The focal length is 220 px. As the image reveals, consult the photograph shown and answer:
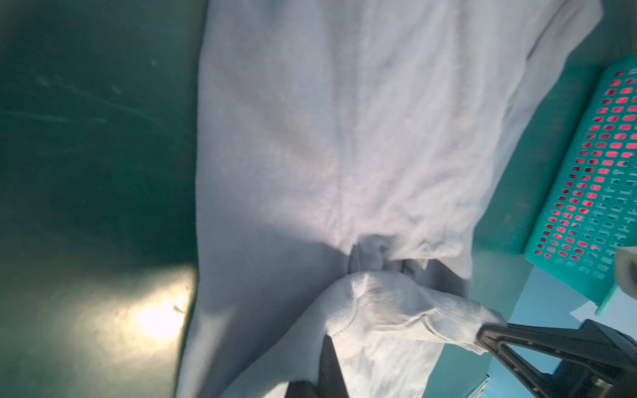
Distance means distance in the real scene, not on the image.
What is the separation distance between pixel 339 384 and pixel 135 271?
0.082 m

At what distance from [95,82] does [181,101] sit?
0.022 m

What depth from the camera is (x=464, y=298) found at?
0.619ft

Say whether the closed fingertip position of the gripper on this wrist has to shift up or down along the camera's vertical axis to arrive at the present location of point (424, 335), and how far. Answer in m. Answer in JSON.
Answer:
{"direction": "down", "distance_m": 0.043}

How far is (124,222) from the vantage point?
0.257 ft

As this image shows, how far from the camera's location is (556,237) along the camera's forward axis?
1.129 feet

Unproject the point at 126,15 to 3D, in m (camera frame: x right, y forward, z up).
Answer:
(-0.054, 0.064, 0.052)

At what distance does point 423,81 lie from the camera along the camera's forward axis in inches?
4.61

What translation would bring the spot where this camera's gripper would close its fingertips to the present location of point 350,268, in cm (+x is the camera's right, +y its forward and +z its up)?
(2.3, 4.4, 1.6)

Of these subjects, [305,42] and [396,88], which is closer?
[305,42]

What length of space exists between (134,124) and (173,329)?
81 millimetres

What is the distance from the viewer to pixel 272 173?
0.097 meters

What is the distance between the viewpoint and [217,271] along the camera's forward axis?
10.0 cm

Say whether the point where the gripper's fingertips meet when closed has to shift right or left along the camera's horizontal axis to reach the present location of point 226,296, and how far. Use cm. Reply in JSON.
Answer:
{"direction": "left", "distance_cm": 4.1}

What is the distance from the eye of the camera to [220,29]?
7.5 centimetres

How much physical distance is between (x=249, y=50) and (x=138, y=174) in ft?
0.185

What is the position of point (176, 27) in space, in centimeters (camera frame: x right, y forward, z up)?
(-4.4, 7.0, 5.4)

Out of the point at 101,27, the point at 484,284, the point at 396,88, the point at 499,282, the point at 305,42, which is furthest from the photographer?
the point at 499,282

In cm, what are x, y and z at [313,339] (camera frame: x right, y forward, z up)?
(-0.1, 9.1, -5.0)

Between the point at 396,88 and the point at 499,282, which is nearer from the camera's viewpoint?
the point at 396,88

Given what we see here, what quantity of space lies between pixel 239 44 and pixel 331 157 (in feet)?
0.176

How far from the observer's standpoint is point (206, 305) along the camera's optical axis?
0.101m

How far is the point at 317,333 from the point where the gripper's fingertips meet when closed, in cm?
0.3

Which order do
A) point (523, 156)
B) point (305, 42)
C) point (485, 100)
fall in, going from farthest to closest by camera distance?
point (523, 156) > point (485, 100) > point (305, 42)

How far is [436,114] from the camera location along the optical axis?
0.425 ft

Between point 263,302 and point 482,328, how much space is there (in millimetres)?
200

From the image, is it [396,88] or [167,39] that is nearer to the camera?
[167,39]
